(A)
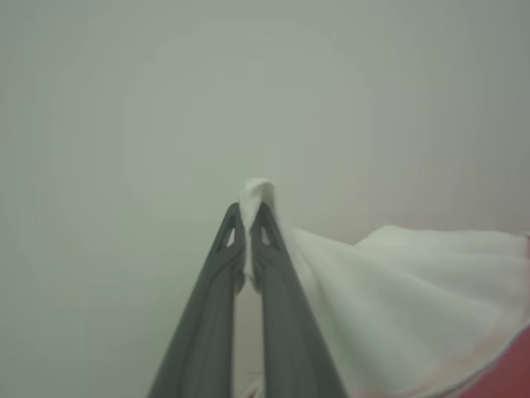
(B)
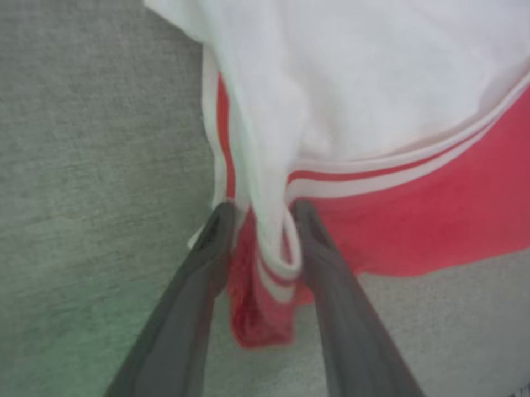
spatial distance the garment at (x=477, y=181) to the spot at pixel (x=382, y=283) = 6.5 cm.
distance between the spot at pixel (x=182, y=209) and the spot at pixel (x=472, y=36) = 13.9 cm.
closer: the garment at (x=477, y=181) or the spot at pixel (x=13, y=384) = The spot at pixel (x=13, y=384).
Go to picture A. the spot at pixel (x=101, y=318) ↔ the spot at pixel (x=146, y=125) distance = 15.9 cm.
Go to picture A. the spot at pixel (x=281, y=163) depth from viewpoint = 20.3 cm.
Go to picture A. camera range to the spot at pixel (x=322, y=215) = 21.2 cm.
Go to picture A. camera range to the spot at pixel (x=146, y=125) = 19.4 cm.
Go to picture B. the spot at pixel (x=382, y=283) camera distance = 12.0 cm.
